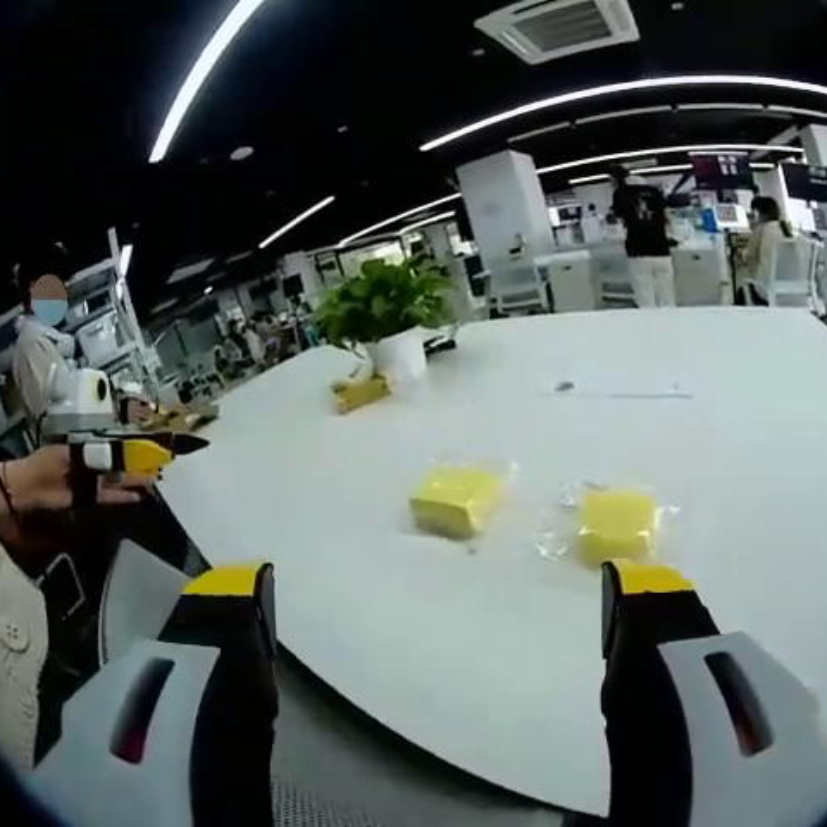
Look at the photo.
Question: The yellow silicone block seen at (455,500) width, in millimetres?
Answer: 88 millimetres

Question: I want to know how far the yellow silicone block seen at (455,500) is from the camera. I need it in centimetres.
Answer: 38.9 centimetres

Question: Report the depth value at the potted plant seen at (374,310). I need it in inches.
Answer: 30.8 inches

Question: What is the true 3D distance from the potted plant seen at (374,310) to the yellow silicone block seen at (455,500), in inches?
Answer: 20.8 inches

